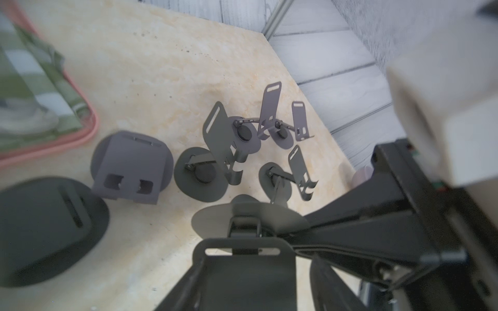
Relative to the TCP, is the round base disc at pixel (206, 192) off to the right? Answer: No.
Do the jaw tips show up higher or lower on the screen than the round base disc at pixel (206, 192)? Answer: Lower.
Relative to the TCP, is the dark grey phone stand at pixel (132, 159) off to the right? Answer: No.
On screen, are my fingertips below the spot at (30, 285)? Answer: No.
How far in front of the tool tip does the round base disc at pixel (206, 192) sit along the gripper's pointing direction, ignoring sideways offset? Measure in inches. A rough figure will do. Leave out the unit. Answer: 6
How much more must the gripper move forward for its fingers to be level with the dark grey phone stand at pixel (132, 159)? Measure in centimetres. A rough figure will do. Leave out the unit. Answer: 12
